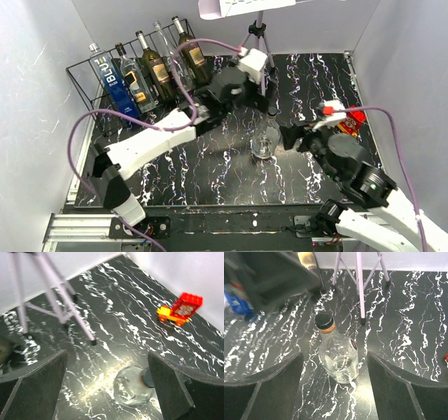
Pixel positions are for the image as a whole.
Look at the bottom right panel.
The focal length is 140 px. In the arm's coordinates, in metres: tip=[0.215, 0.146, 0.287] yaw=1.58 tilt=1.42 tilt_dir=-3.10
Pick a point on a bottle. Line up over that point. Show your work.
Bottle: at (337, 357)
Going straight down, the gripper lands at: (354, 396)
Offset right in the image ≈ -0.017 m
Offset up in the image ≈ 0.050 m
Image right, in the arm's axes = (cos(yaw), sin(yaw)) = (cos(1.58), sin(1.58)) = (-0.009, 1.000)
Image up, in the arm's axes = (-sin(yaw), cos(yaw)) = (-1.000, -0.009)
Move = offset right * image right + offset up * image up = -0.017 * (-0.009, 1.000) + 0.050 * (-1.000, -0.009) = (-0.050, -0.017) m
New position = tip + move = (0.215, 0.146) + (-0.050, -0.017) = (0.165, 0.129) m
Distance to move = sqrt((-0.050)^2 + (-0.017)^2) = 0.053 m
Already lined up (within 0.02 m)? 0.053 >= 0.02, so no
